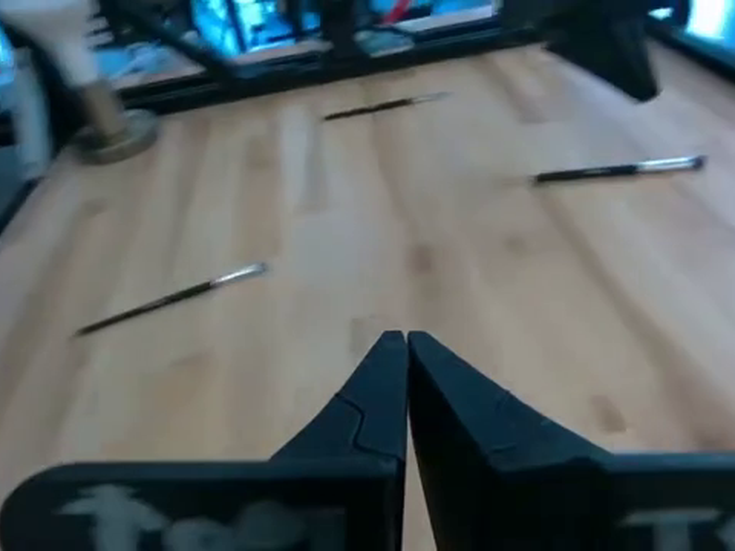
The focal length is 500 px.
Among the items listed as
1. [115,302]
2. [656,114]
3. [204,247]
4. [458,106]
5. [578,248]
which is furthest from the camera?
[458,106]

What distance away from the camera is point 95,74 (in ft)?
1.733

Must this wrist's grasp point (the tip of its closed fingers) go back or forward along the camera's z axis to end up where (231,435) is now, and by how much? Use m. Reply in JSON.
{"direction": "forward", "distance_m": 0.169}

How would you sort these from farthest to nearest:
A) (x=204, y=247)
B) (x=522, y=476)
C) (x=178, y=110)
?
(x=178, y=110)
(x=204, y=247)
(x=522, y=476)

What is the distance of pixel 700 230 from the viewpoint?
0.345 meters

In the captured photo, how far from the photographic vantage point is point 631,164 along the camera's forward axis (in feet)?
1.343

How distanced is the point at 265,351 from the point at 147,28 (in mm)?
454

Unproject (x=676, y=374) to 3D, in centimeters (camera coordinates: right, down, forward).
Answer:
(16.6, 5.3, 26.8)

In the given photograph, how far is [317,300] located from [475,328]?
0.357 ft

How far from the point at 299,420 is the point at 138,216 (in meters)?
0.288

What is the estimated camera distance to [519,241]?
1.193 ft

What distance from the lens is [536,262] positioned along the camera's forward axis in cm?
34.5

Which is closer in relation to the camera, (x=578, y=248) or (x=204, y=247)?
(x=578, y=248)

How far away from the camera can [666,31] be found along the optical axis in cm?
57.4

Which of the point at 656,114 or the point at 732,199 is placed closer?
the point at 732,199

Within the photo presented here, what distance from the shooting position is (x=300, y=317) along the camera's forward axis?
33.8cm

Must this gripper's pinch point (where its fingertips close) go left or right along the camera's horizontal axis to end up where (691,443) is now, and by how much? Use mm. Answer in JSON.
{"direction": "right", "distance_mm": 146}

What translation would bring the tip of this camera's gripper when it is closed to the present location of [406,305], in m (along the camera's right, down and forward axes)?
(0.016, 0.002, 0.224)

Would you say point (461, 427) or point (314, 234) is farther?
point (314, 234)

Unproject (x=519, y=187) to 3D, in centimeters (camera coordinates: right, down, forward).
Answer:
(12.6, -7.3, 41.1)

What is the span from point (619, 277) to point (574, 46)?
16.1 centimetres

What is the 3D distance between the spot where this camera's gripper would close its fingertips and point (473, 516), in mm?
46

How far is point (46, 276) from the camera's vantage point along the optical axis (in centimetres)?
41.3

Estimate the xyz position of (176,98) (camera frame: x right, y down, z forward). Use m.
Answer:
(-0.241, -0.224, 0.626)

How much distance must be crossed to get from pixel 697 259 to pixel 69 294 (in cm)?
45.6

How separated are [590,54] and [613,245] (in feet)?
0.435

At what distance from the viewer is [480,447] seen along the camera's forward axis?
0.062 meters
